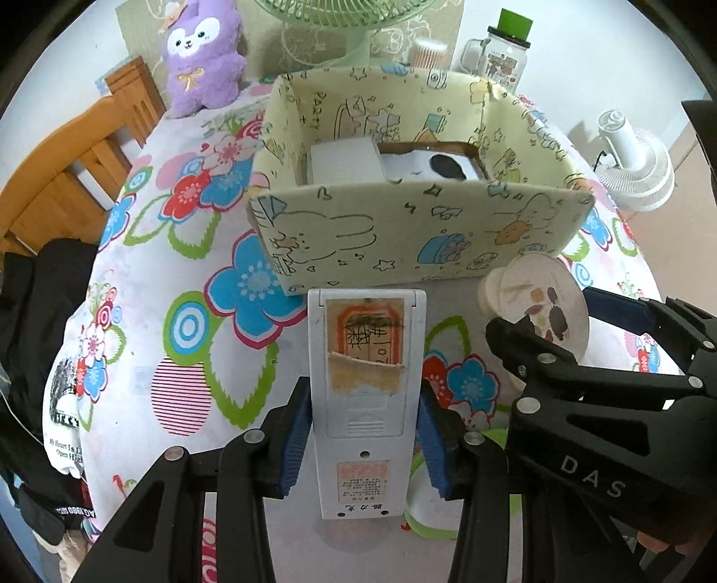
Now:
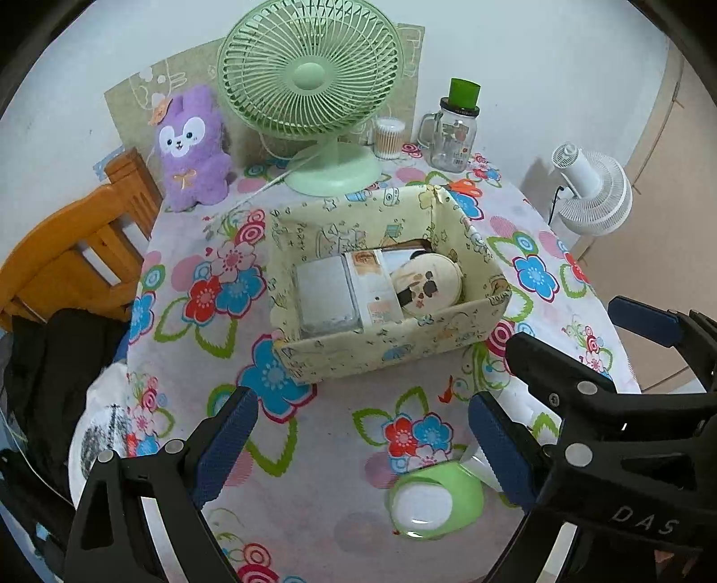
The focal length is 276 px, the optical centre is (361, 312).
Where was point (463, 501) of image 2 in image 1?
hidden
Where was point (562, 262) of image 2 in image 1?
[613, 215]
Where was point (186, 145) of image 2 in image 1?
[196, 44]
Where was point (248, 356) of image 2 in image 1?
[226, 255]
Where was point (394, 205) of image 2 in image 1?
[439, 89]
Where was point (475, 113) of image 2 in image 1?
[526, 45]
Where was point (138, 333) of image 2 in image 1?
[109, 239]
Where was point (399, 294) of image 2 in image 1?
hidden
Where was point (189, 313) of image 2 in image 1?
[168, 211]
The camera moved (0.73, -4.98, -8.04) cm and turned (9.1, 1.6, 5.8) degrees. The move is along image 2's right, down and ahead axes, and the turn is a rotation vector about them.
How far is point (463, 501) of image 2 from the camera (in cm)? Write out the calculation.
Same point in image 1: hidden, so can't triangulate
Estimated depth ~ 20.3 cm
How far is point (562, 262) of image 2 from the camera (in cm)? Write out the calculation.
Same point in image 1: (613, 215)
Lens distortion: too large to triangulate
Estimated depth ~ 36.2 cm
